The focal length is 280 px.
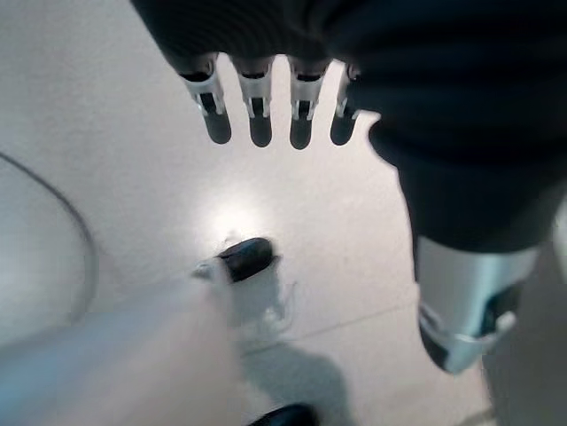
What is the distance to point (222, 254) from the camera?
560 millimetres

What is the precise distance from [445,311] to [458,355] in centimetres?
2.0

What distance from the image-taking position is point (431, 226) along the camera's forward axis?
0.074 metres

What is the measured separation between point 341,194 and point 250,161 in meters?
0.218

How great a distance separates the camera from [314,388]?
536mm

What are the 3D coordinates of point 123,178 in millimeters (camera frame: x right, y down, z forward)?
(-345, -104, 577)

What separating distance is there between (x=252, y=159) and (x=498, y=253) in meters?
0.590

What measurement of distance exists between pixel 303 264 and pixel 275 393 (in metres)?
0.248

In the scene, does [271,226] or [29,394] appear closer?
[29,394]

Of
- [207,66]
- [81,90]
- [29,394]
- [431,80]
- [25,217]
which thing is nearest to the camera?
[431,80]

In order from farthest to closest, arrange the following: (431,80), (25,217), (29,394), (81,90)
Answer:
(81,90), (25,217), (29,394), (431,80)

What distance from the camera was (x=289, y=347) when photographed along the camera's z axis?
54.4 centimetres

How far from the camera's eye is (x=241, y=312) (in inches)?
21.61

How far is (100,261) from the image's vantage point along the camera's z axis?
541 millimetres

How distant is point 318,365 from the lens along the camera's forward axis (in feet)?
1.787

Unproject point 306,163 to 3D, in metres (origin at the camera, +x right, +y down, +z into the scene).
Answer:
(0.038, -0.149, 0.630)

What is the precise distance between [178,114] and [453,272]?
674 mm

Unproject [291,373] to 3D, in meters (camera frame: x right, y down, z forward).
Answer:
(0.004, 0.278, 0.536)

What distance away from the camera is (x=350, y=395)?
54.4 centimetres

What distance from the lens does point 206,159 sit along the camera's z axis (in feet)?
1.995

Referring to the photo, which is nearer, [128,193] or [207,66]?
[207,66]

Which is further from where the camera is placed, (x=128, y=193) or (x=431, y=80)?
(x=128, y=193)

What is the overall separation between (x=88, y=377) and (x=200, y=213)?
0.453 metres
